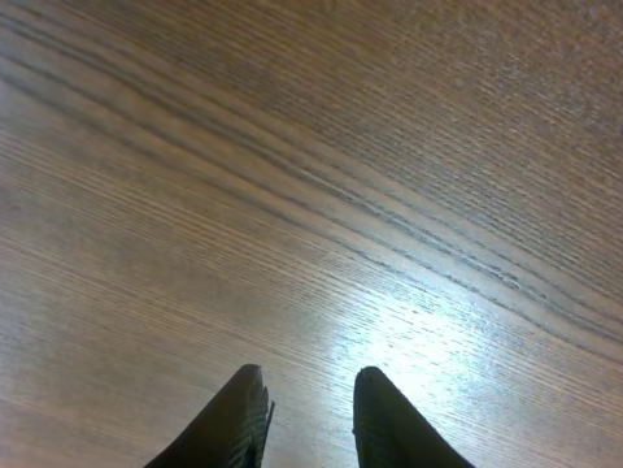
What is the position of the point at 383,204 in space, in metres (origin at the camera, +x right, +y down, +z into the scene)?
(0.030, -0.012, 0.176)

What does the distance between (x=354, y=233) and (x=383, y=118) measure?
0.049m

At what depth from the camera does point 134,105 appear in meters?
0.160

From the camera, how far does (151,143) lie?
0.166 metres

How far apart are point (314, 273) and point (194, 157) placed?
72 mm

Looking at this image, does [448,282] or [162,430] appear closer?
[448,282]

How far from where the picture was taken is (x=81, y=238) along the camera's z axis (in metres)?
0.186

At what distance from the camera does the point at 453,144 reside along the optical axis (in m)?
0.164

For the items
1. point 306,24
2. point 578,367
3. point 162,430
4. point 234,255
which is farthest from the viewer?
point 162,430

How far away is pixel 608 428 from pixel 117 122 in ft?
0.953

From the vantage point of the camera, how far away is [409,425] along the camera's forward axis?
65mm

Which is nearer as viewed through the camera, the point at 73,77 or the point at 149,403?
the point at 73,77

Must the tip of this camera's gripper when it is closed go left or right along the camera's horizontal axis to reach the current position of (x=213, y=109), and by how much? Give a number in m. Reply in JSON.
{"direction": "left", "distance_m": 0.036}

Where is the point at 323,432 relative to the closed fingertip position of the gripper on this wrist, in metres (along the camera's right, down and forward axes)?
(0.008, 0.077, 0.142)

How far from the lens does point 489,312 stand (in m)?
0.198

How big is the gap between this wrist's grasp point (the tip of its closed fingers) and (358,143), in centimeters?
10.1

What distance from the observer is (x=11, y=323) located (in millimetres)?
208

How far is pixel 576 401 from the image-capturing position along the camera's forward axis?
0.731 feet

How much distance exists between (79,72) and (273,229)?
0.095 meters

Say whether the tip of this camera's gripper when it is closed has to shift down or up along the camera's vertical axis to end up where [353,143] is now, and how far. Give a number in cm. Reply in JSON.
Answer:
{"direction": "up", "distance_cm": 7.0}

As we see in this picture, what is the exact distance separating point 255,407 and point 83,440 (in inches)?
8.74

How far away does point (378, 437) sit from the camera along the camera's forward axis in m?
0.070

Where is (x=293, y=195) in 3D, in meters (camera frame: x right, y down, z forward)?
(-0.007, -0.016, 0.175)

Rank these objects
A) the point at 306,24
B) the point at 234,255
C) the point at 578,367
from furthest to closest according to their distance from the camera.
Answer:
the point at 578,367 → the point at 234,255 → the point at 306,24

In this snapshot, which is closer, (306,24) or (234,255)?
(306,24)

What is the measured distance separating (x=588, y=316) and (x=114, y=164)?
223 millimetres

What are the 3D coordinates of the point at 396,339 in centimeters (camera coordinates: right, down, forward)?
(4.2, 5.2, 20.7)
